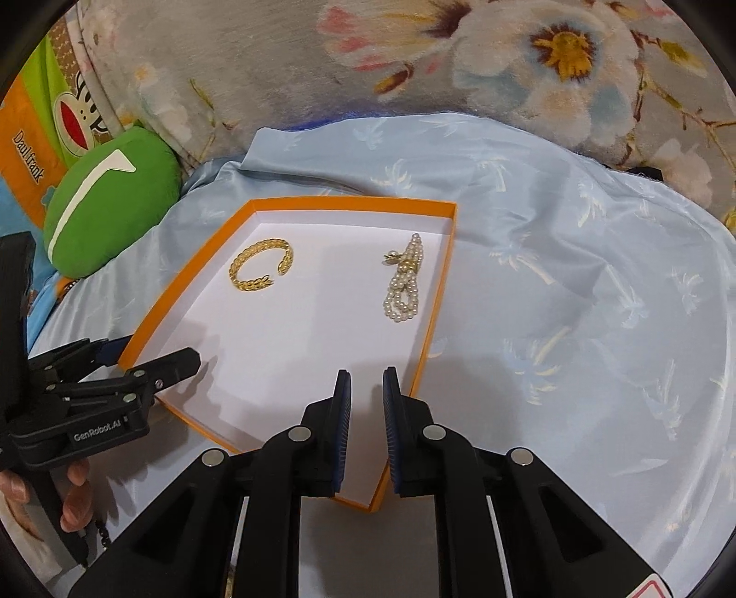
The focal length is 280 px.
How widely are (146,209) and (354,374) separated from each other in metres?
0.476

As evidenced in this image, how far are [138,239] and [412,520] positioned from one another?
1.765ft

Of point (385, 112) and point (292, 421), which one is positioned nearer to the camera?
point (292, 421)

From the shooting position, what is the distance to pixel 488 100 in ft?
0.762

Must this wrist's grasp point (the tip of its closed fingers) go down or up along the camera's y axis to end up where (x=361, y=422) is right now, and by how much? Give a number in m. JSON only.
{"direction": "down", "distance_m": 0.023}

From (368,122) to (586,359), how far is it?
1.017ft

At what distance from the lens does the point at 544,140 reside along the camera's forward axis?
0.201 meters

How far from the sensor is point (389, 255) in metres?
0.212

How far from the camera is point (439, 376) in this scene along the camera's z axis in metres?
0.150

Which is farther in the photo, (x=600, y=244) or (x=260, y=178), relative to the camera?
(x=260, y=178)

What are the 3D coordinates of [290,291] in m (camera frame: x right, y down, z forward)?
(-0.060, -0.014, 0.208)

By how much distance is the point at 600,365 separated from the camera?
0.124 metres

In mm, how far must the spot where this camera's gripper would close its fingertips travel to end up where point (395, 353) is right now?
38

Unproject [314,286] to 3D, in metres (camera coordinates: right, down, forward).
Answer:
(-0.041, -0.017, 0.207)

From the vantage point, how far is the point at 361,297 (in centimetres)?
19.3

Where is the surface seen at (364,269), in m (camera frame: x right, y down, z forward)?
(-0.004, -0.030, 0.210)

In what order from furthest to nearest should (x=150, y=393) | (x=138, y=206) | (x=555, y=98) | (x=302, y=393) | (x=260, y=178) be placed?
(x=138, y=206), (x=260, y=178), (x=555, y=98), (x=302, y=393), (x=150, y=393)

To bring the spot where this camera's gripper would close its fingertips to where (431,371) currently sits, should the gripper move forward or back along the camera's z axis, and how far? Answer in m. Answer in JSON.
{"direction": "forward", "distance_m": 0.023}

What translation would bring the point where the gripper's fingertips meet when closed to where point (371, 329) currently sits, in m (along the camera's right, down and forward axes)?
(0.000, -0.024, 0.047)

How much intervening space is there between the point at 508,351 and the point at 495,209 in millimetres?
123

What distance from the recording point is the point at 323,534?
0.103 m

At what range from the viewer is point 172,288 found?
194 millimetres

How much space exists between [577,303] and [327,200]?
0.211 m

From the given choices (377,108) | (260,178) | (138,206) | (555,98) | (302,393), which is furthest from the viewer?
(138,206)

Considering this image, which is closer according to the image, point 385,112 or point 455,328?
point 455,328

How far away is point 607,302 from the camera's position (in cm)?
14.1

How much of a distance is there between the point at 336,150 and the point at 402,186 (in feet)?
0.329
